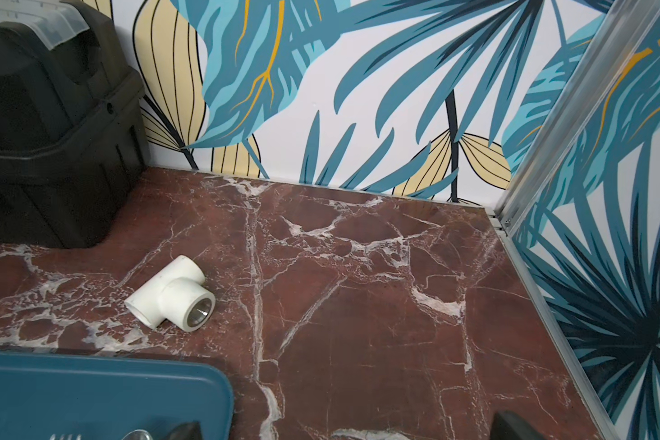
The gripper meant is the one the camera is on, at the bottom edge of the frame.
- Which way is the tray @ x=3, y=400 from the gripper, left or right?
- left
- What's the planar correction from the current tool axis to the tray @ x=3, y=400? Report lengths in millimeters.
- left: 256 mm and down: 102 mm
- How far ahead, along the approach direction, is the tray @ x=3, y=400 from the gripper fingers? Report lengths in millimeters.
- 91 mm
